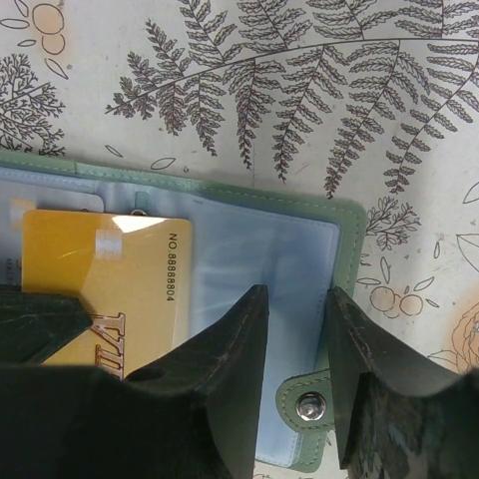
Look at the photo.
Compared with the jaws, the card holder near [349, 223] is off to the right.
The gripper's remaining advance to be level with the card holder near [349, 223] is 0.8 inches.
